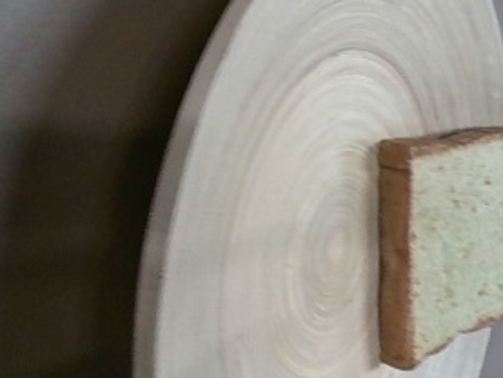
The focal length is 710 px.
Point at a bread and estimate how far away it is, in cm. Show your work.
Pixel: (471, 197)
Opposite edges: (469, 129), (471, 329)
Span in pixels = sqrt((471 - 469)^2 + (329 - 129)^2) = 200 px
True span ≈ 11.0 cm
Distance = focal length * true span / span in pixels = 710 * 11.0 / 200 = 39.0 cm
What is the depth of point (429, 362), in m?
0.397
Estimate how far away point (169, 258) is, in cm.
18.0
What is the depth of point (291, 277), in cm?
29.4
